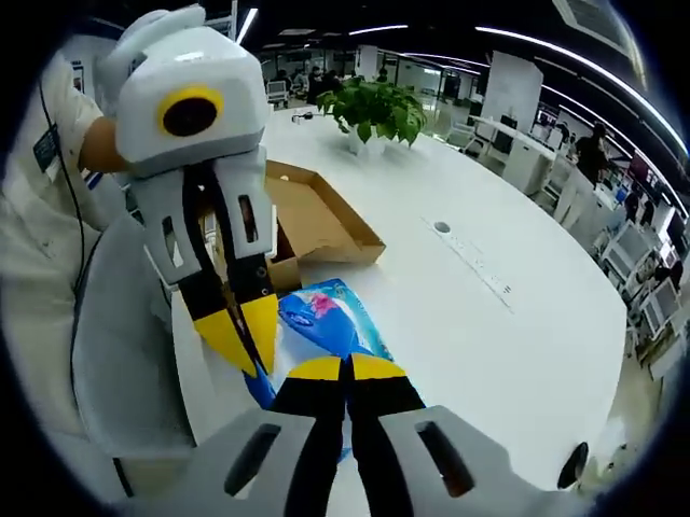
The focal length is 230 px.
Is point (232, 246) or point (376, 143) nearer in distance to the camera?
point (232, 246)

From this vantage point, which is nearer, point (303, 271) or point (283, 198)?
point (303, 271)

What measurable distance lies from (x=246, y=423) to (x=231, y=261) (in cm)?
8.1

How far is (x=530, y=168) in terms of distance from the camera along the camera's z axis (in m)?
1.98

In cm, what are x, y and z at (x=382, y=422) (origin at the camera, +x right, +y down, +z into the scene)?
(1.0, 4.8, 5.1)

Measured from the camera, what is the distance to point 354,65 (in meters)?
4.90

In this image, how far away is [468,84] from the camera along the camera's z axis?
12.532ft

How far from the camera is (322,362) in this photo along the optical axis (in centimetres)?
9.6

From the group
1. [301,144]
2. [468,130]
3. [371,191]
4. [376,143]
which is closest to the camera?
[371,191]

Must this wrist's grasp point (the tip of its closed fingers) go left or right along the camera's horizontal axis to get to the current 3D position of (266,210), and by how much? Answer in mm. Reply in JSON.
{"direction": "left", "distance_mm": 54}

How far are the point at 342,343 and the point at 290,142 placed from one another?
0.95 metres

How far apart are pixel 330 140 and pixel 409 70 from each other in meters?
6.22

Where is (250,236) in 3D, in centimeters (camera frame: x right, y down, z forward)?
(-5.1, -1.0, 11.5)

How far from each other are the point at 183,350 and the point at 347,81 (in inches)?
34.20

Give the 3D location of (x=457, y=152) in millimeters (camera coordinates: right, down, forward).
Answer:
(543, -500, 935)

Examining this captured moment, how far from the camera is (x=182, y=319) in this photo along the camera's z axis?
0.31 metres

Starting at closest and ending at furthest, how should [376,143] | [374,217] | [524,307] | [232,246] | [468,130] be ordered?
1. [232,246]
2. [524,307]
3. [374,217]
4. [376,143]
5. [468,130]

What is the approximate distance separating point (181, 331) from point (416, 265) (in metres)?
0.44

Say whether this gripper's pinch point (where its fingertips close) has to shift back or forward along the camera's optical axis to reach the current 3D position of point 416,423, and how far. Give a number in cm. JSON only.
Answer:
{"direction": "back", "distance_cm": 7.8}

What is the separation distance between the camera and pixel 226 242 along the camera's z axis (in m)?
0.11

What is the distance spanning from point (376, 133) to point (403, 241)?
397mm

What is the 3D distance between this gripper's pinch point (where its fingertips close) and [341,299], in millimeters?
179

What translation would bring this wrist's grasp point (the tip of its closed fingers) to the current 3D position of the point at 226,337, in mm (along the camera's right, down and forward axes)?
(-73, -12, -27)

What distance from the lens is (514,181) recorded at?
2.27 metres

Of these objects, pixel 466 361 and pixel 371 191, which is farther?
pixel 371 191

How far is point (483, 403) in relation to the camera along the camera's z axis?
235 millimetres

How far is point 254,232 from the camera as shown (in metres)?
0.12
